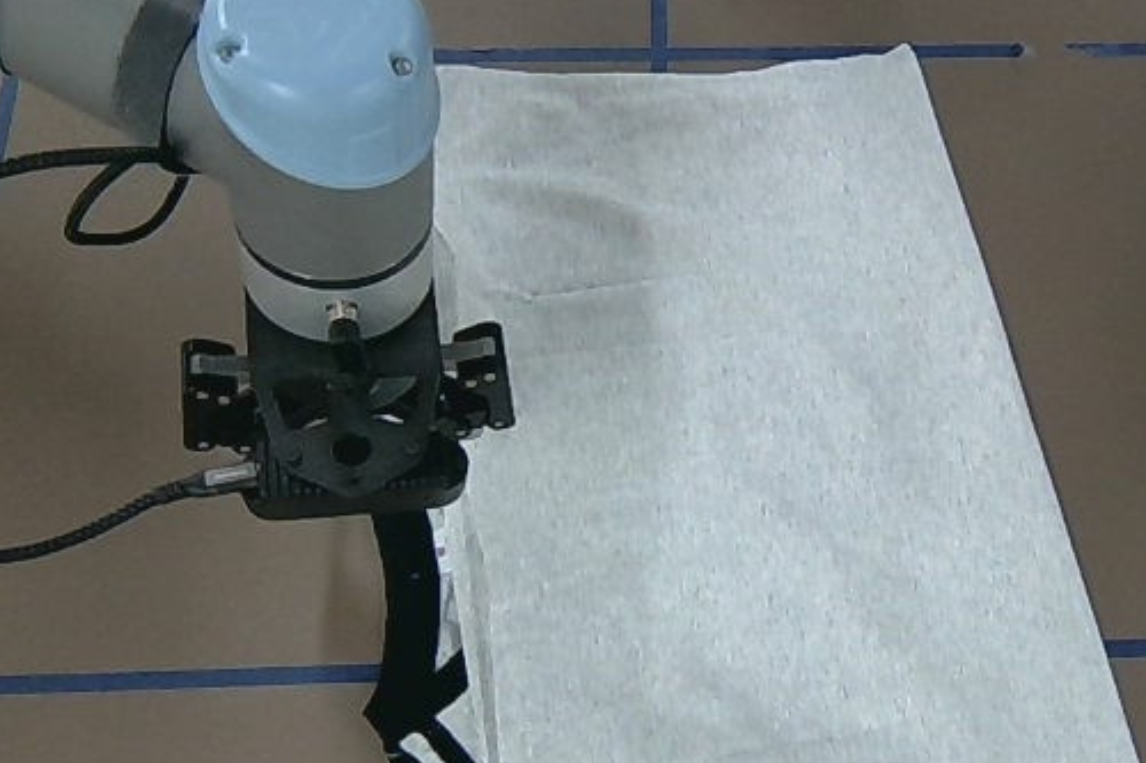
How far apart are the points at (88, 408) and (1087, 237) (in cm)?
58.8
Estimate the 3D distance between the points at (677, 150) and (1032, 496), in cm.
30.3
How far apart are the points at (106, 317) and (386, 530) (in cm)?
21.6
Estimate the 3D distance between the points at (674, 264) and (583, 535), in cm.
17.4
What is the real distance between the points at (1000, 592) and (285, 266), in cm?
42.5
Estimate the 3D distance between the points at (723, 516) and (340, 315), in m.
0.30
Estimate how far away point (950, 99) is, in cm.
99.7
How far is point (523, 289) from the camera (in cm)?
92.0
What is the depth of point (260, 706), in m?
0.81
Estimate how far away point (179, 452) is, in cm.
87.6
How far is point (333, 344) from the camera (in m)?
0.62
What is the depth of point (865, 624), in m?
0.84
